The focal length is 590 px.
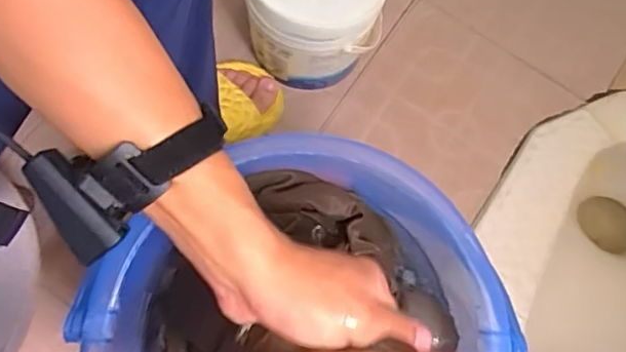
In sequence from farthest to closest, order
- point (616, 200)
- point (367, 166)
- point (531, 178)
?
point (616, 200) > point (531, 178) > point (367, 166)

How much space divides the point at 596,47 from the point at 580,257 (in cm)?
30.4

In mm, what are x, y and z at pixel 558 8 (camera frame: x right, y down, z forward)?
(360, -245, 837)

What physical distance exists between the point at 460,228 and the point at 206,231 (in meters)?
0.228

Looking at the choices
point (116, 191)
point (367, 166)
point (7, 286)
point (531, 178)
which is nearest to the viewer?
point (116, 191)

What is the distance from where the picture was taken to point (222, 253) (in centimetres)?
33.4

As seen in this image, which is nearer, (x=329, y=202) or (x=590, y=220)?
(x=329, y=202)

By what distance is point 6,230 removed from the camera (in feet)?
1.489

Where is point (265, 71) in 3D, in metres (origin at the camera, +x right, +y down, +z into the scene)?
(-0.063, -0.140, 0.771)

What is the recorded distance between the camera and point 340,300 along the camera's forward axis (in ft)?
1.131

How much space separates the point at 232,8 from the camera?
0.798m

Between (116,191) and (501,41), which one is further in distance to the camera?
(501,41)

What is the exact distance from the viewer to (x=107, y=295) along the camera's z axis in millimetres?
458

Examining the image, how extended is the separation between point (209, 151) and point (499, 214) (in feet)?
1.758

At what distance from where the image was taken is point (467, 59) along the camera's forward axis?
2.662 ft

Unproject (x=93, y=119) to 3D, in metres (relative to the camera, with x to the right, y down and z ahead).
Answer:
(-0.115, -0.030, 0.310)

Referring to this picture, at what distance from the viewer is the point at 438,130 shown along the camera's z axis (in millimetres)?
789

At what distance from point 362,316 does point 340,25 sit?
0.355 metres

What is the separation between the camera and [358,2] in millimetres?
621

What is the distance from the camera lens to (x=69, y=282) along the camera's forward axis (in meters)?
0.729

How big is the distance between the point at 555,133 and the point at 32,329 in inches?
27.30

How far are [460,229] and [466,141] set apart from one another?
0.333 meters

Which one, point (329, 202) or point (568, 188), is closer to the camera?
point (329, 202)
